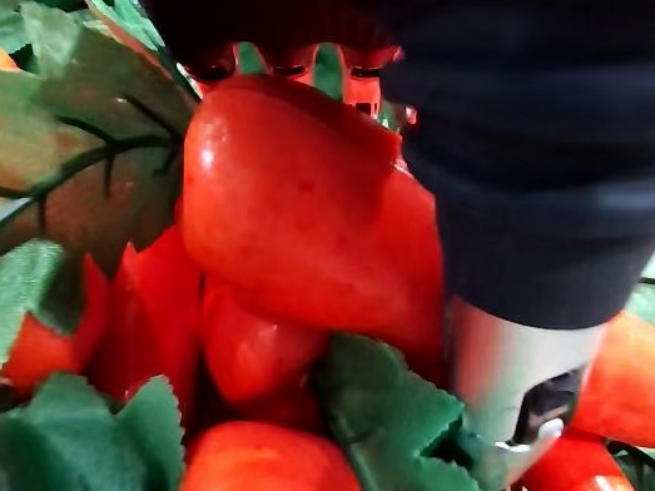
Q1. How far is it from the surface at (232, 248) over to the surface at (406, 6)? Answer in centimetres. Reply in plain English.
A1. Looks like 4.8 centimetres.

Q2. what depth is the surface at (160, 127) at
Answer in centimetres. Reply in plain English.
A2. About 9.1 centimetres from the camera.

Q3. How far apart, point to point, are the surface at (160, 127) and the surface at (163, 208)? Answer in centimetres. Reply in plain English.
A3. 2.0 centimetres

